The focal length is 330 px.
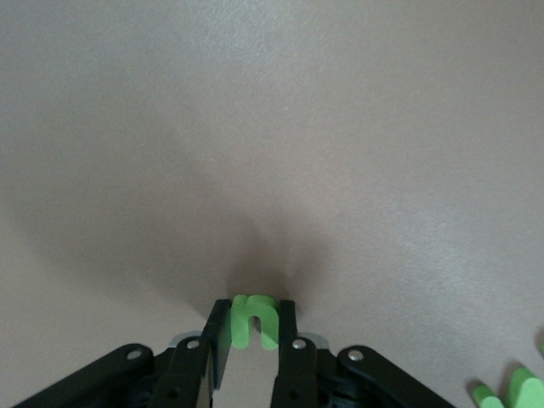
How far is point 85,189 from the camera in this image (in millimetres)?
155

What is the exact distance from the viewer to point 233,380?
0.549 feet

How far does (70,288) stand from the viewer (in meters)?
0.16

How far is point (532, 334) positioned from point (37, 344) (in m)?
0.25

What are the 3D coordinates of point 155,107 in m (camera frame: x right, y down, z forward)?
(-0.054, -0.045, 0.147)

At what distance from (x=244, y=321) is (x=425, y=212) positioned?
9.7 cm

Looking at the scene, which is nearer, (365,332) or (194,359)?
(194,359)

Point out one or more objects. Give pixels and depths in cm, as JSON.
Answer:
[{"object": "green letter", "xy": [512, 393], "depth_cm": 15.7}]

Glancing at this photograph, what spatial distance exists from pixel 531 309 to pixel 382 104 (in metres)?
0.12

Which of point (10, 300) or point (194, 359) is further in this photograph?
point (10, 300)

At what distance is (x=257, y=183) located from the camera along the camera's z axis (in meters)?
0.15

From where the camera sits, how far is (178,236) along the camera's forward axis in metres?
0.16

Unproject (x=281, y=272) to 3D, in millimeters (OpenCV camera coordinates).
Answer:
(3, 31, 156)

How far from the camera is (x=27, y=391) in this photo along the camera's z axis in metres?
0.18

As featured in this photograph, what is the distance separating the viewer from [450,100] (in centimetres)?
14.0

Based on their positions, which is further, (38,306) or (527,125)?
(38,306)

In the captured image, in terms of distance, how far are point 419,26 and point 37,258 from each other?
0.21m

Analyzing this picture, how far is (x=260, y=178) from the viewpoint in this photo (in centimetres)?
15.0
